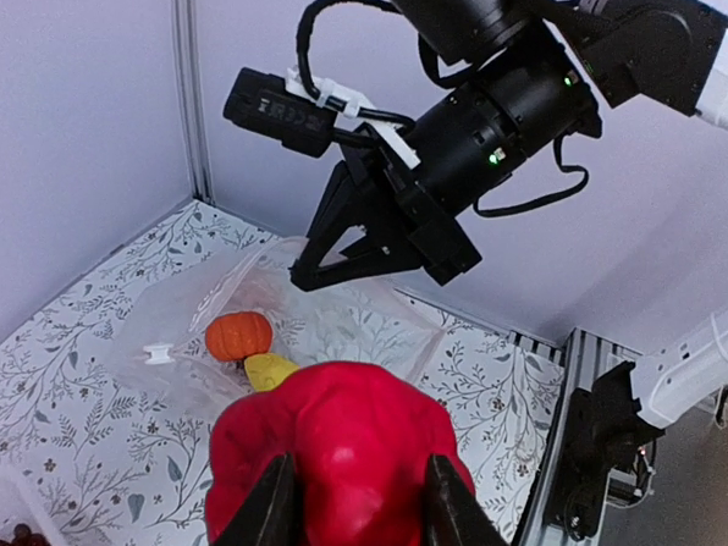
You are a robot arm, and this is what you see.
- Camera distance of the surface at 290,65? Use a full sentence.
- The surface at 290,65 lies at roughly 21.8 in from the camera.
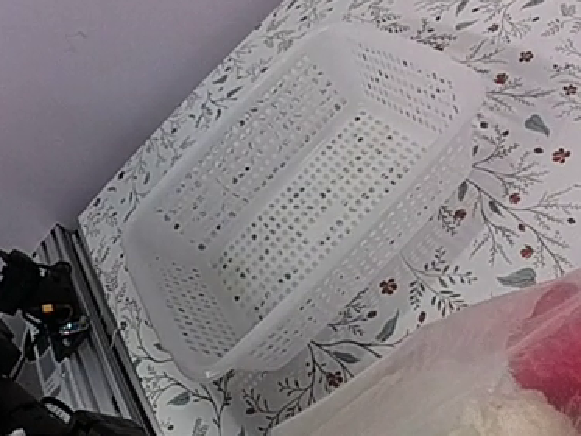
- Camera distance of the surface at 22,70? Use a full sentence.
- The surface at 22,70 lies at roughly 30.2 in from the camera.
